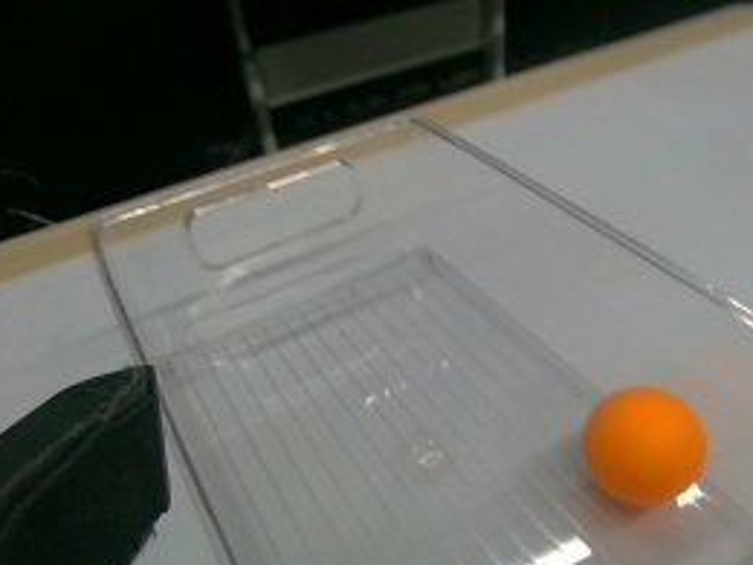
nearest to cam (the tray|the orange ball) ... the orange ball
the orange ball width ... 39 millimetres
